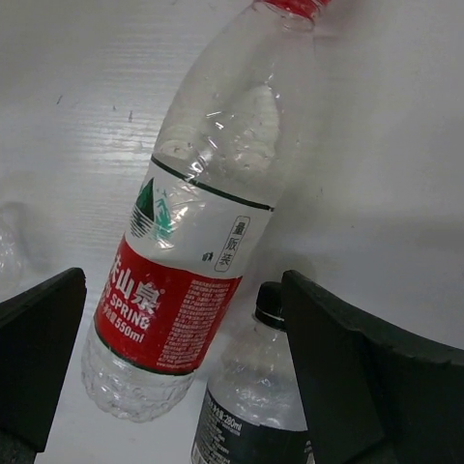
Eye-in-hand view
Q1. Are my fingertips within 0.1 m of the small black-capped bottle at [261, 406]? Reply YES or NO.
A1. YES

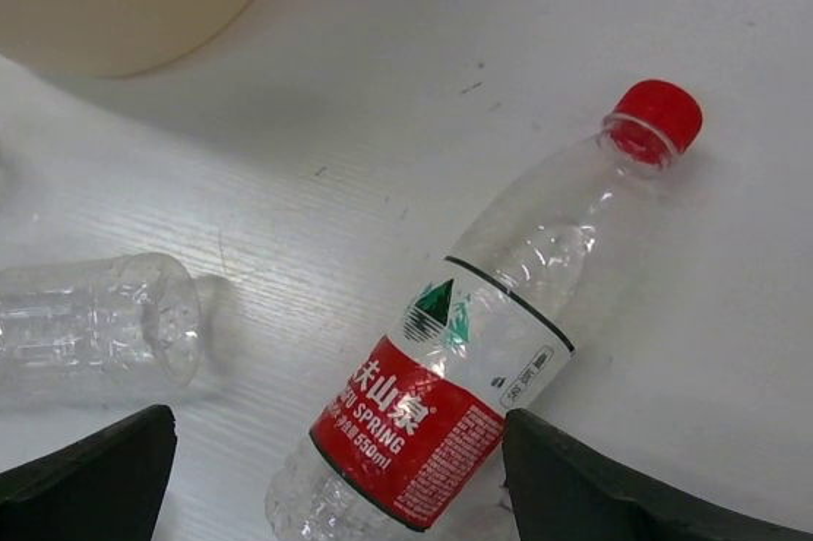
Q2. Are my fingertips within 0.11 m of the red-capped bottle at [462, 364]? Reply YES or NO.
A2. YES

